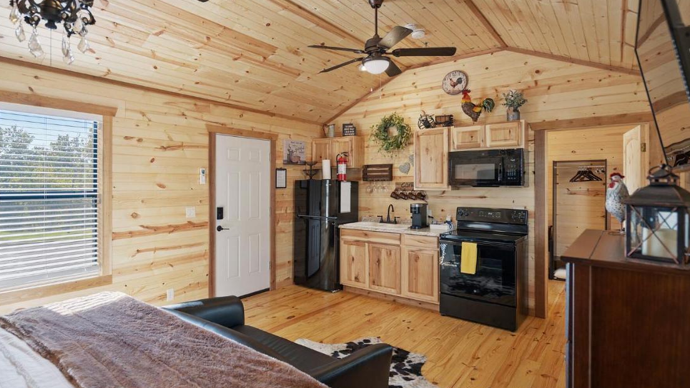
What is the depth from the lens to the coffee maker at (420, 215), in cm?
466.0
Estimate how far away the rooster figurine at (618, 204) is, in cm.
184.5
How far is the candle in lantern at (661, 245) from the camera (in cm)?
121.6
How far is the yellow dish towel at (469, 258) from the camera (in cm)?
395.3
